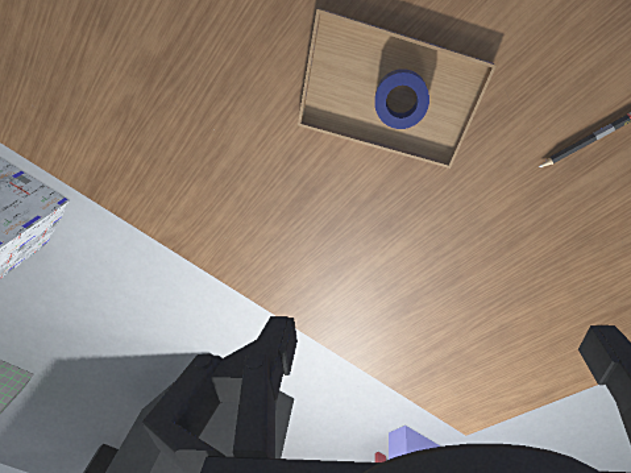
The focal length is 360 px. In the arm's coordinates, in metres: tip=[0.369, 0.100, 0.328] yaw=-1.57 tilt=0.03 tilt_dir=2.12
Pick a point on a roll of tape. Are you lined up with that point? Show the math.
Roll of tape: at (414, 111)
Where the gripper would land: (403, 99)
Offset right in the picture ≈ 0.011 m
Offset up in the picture ≈ -0.007 m
Picture right, in the arm's axes = (cos(yaw), sin(yaw)) = (cos(-1.57), sin(-1.57)) = (0.001, -1.000)
Picture up, in the arm's axes = (-sin(yaw), cos(yaw)) = (1.000, 0.001)
Move = offset right * picture right + offset up * picture up = 0.011 * (0.001, -1.000) + (-0.007) * (1.000, 0.001) = (-0.007, -0.011) m
Goal = tip + move = (0.369, 0.100) + (-0.007, -0.011) = (0.362, 0.089) m
Distance to move = sqrt((-0.007)^2 + (-0.011)^2) = 0.013 m
Lined up (within 0.02 m)? 0.013 < 0.02, so yes
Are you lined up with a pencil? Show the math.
Pencil: at (594, 136)
Where the gripper would land: (403, 99)
Offset right in the picture ≈ 0.203 m
Offset up in the picture ≈ -0.034 m
Picture right, in the arm's axes = (cos(yaw), sin(yaw)) = (cos(-1.57), sin(-1.57)) = (0.001, -1.000)
Picture up, in the arm's axes = (-sin(yaw), cos(yaw)) = (1.000, 0.001)
Move = offset right * picture right + offset up * picture up = 0.203 * (0.001, -1.000) + (-0.034) * (1.000, 0.001) = (-0.034, -0.203) m
Goal = tip + move = (0.369, 0.100) + (-0.034, -0.203) = (0.335, -0.103) m
Distance to move = sqrt((-0.034)^2 + (-0.203)^2) = 0.206 m
Lined up (within 0.02 m)? 0.206 >= 0.02, so no
